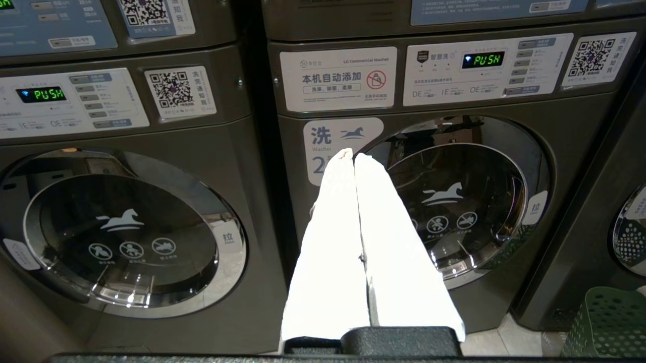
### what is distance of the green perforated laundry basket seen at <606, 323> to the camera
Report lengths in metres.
0.954 metres.

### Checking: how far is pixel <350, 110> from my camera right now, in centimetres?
59.9 centimetres.

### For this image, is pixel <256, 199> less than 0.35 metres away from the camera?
No.

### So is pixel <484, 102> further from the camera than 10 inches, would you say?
Yes.

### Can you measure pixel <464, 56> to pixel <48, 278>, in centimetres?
105.8 centimetres.

